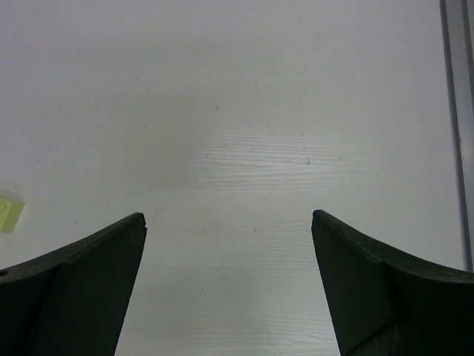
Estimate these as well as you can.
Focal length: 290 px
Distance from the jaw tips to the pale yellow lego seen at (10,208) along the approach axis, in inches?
3.7 inches

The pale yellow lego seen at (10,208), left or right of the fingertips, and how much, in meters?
0.234 meters left

